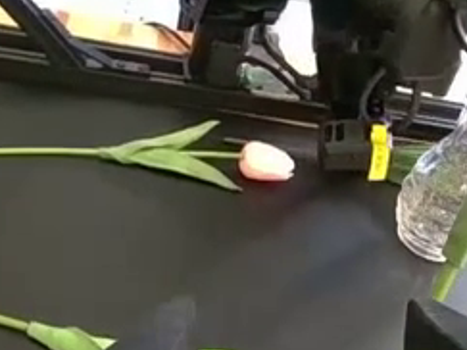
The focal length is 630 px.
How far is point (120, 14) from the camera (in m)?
0.738
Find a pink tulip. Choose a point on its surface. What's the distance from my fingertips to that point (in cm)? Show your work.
Where the fingertips would meet: pixel (320, 325), depth ≈ 10.9 cm
Pink tulip: pixel (268, 166), depth ≈ 51.8 cm
Ahead = object depth − fingertip depth = 51.8 − 10.9 = 40.9 cm
Right of the fingertips ≈ -0.4 cm
Down from the fingertips ≈ -6.2 cm
Total distance = √(ahead² + right² + down²) = √(40.9² + (-0.4)² + (-6.2)²) = 41.4 cm
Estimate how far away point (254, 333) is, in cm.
38.9
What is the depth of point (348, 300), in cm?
43.4
